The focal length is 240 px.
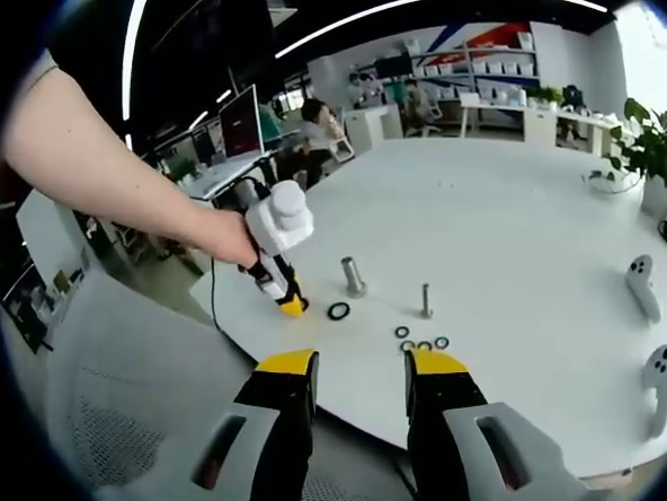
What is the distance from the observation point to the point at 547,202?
0.391 m

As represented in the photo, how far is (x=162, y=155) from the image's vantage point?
376.2 centimetres

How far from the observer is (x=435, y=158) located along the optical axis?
2.544 ft

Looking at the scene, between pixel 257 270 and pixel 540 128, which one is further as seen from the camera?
pixel 540 128

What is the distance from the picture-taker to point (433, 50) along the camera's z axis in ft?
11.172

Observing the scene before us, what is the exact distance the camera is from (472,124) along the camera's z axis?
369.0cm

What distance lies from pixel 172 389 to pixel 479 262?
48.4cm

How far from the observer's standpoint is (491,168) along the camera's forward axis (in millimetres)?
598

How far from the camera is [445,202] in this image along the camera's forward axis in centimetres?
51.5

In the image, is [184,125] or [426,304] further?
[184,125]

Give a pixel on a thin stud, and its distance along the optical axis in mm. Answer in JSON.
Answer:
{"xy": [425, 299], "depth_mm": 275}

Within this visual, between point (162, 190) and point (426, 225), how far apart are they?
17.95 inches

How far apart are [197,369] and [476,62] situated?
5601 millimetres

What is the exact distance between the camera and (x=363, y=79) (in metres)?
3.863

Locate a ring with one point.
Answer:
(339, 310)

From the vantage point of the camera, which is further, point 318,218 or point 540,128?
point 540,128

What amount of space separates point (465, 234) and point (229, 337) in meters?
0.479

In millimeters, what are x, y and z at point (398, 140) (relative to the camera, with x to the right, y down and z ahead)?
(337, -585, 1141)

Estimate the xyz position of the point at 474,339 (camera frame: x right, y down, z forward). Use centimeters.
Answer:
(17.3, 11.2, 24.4)
